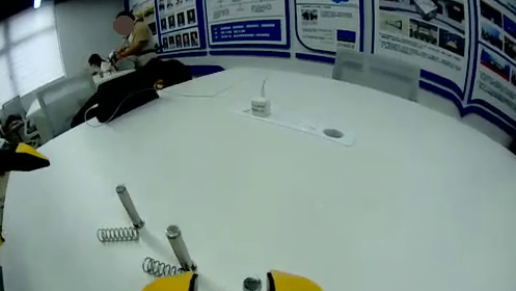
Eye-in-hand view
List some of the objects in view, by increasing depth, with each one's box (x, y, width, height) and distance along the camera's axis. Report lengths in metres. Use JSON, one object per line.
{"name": "silver metal pin", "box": [166, 224, 30, 47], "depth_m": 0.157}
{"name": "metal spring", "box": [142, 257, 44, 20], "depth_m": 0.188}
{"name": "silver metal pin", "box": [115, 184, 30, 45], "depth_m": 0.206}
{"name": "metal spring", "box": [97, 227, 42, 15], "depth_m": 0.223}
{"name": "grey chair", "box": [332, 49, 88, 52], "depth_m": 0.709}
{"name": "grey chair", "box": [36, 73, 61, 64], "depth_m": 1.122}

